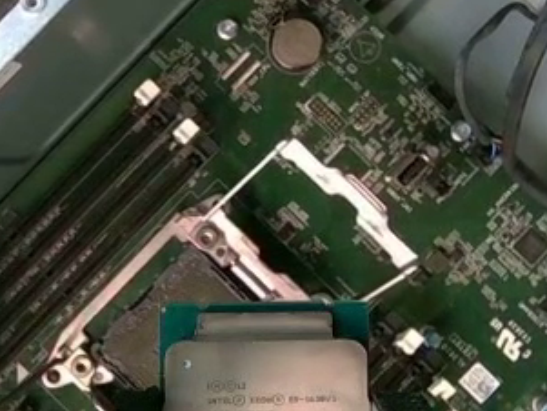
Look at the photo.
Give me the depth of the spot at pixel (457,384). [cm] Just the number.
29.7
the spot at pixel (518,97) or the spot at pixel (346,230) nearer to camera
spot at pixel (518,97)
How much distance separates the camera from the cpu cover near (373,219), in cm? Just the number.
29.0
